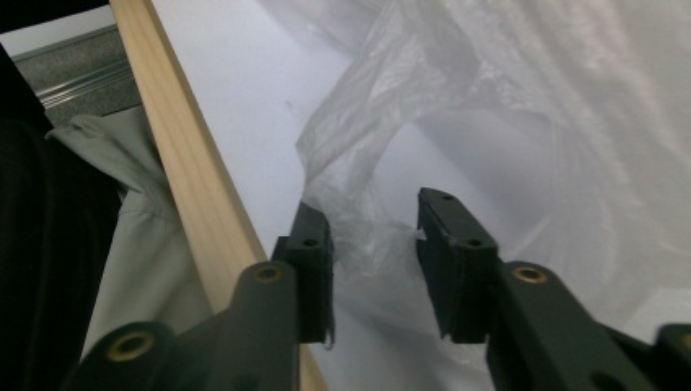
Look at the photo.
From the lens, the wooden strip at pixel <180, 163> is about 6.5 inches away.
Of the two, the point at <582, 96> and the point at <83, 44>, the farther is the point at <83, 44>.
In the real scene, the point at <245, 124> and the point at <365, 342> are separated by 4.1 inches, point to point.
The point at <365, 342> has a depth from the camera of 4.1 inches.
The range from the camera to the point at <245, 124> is 6.2 inches.
